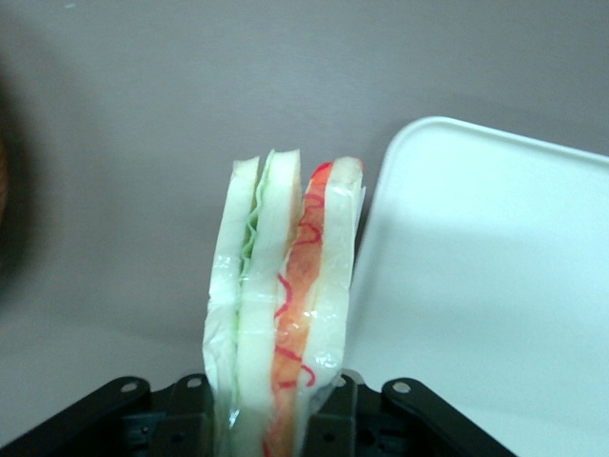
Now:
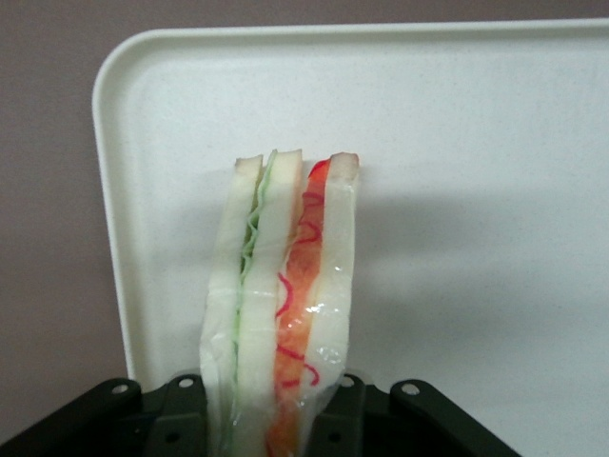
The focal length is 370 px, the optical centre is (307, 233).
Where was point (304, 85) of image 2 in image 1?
[519, 169]
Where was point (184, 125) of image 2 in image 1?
[431, 173]
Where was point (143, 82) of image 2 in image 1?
[416, 139]
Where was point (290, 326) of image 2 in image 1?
moved
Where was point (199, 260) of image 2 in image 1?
[406, 262]
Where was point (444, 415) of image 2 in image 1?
on the gripper
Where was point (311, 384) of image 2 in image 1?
moved
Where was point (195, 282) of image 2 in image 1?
[397, 275]
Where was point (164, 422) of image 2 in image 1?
on the gripper
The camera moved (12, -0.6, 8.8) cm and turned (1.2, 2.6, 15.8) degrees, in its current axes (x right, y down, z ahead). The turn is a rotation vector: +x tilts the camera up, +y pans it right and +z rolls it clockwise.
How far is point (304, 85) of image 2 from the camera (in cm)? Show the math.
In image 1: (519, 169)
Lens distortion: small
With the camera's turn undone = (519, 169) rotated by (-1.2, -2.6, -15.8) degrees = (473, 127)
Disparity in x = 473 - 304 = 169 px
Pixels from centre = 473 - 307 = 166 px
Depth = (focal length * move right - pixels from centre * move ahead) / disparity = (370 * 12 - 166 * 8.8) / 169 = (4440 - 1460.8) / 169 = 2979.2 / 169 = 17.6 cm
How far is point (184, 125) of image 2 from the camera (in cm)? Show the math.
In image 1: (431, 173)
Lens distortion: small
With the camera's turn undone = (431, 173) rotated by (-1.2, -2.6, -15.8) degrees = (393, 153)
Disparity in x = 393 - 184 = 209 px
Pixels from centre = 393 - 307 = 86 px
Depth = (focal length * move right - pixels from centre * move ahead) / disparity = (370 * 12 - 86 * 8.8) / 209 = (4440 - 756.8) / 209 = 3683.2 / 209 = 17.6 cm
